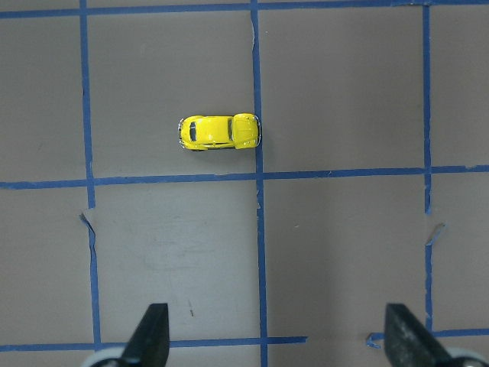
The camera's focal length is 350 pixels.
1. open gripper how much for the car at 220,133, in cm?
About 4.4cm, judging by the image.
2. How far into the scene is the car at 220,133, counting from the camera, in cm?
Roughly 46.4cm from the viewpoint.
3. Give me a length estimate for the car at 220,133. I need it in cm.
Roughly 11.4cm at its longest.
